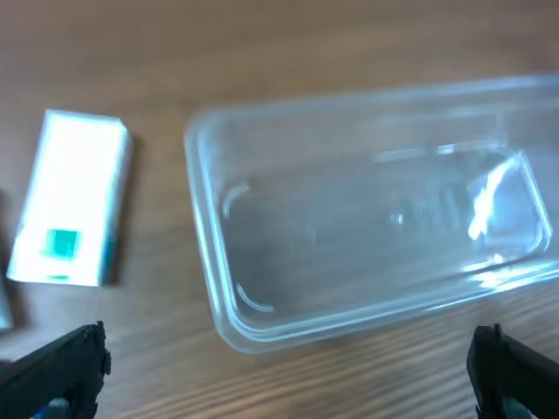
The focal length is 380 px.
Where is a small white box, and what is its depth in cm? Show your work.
Pixel: (68, 231)
Edges: (55, 283), (92, 115)
Span in the image = sqrt((92 - 55)^2 + (283 - 115)^2) = 172 px
True span: about 12.2 cm
Depth = focal length * true span / span in the image = 380 * 12.2 / 172 = 27.0 cm
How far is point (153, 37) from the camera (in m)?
0.330
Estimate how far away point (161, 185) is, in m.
0.296
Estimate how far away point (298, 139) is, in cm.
32.8
